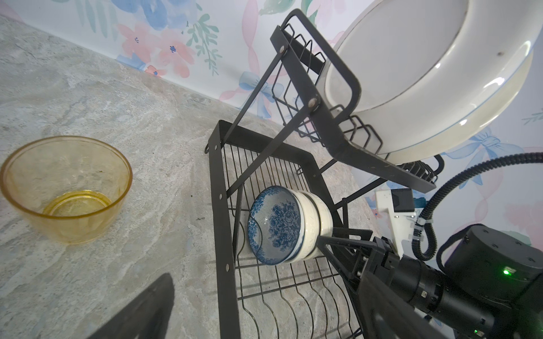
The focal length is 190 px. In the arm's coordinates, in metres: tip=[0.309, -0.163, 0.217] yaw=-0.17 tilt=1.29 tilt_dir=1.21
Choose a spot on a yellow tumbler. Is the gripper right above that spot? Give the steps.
Yellow tumbler: pixel (66, 188)
Spot straight below the gripper: (166, 333)
Gap right in the picture ≈ -0.163 m
Gap up in the picture ≈ 0.124 m
Picture right, in the arm's axes = (cos(yaw), sin(yaw)) = (cos(-0.17), sin(-0.17)) = (0.986, -0.169)
Picture up, in the arm's axes = (-sin(yaw), cos(yaw)) = (0.169, 0.986)
Move = gap right × picture right + gap up × picture up = -0.163 × (0.986, -0.169) + 0.124 × (0.169, 0.986) = (-0.140, 0.150) m
New position = tip + move = (0.309, -0.163) + (-0.140, 0.150) = (0.169, -0.013) m
Length of the move = √((-0.140)² + 0.150²) = 0.205 m
Lined up (within 0.02 m)? 0.205 ≥ 0.02, so no
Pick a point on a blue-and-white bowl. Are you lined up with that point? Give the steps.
Blue-and-white bowl: pixel (274, 223)
Spot straight below the gripper: (166, 333)
Gap right in the picture ≈ 0.119 m
Gap up in the picture ≈ 0.144 m
Picture right, in the arm's axes = (cos(yaw), sin(yaw)) = (cos(-0.17), sin(-0.17)) = (0.986, -0.169)
Picture up, in the arm's axes = (-sin(yaw), cos(yaw)) = (0.169, 0.986)
Move = gap right × picture right + gap up × picture up = 0.119 × (0.986, -0.169) + 0.144 × (0.169, 0.986) = (0.142, 0.122) m
New position = tip + move = (0.309, -0.163) + (0.142, 0.122) = (0.451, -0.041) m
Length of the move = √(0.142² + 0.122²) = 0.187 m
Lined up (within 0.02 m)? 0.187 ≥ 0.02, so no
